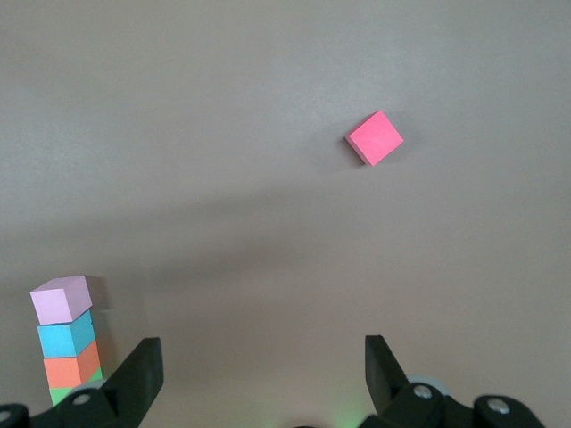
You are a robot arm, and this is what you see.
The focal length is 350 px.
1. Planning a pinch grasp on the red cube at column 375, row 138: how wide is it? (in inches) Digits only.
2.6
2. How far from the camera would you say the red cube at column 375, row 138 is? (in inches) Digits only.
20.2
